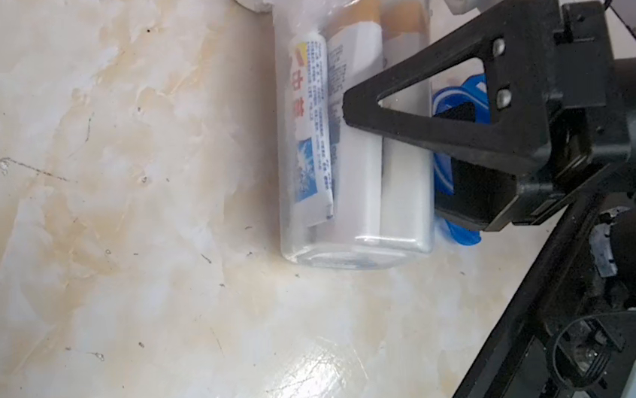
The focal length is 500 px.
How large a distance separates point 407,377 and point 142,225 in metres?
0.165

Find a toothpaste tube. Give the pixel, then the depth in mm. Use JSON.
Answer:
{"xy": [309, 113], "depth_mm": 241}

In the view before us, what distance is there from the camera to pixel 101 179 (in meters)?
0.229

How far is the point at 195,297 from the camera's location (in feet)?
0.784

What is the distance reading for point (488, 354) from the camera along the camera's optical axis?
0.329 meters

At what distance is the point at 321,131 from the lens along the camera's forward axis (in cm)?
23.9

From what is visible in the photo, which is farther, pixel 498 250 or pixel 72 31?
pixel 498 250

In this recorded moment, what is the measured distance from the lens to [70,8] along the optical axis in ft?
0.809

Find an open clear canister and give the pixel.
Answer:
(349, 237)

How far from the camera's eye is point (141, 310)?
0.731 feet

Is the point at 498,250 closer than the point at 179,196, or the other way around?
the point at 179,196

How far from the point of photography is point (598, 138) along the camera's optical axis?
216 mm

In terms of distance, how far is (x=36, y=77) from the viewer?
0.226 m

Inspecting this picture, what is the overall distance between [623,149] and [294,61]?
5.36 inches

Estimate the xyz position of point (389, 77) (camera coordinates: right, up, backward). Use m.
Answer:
(0.029, 0.050, -0.233)

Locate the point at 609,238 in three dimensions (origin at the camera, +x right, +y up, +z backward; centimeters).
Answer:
(19.1, -2.5, -39.2)

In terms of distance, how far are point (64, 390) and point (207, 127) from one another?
0.469 feet

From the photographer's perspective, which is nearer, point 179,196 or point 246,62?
point 179,196

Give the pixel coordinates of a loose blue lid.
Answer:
(477, 90)

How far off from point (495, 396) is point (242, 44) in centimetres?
24.4
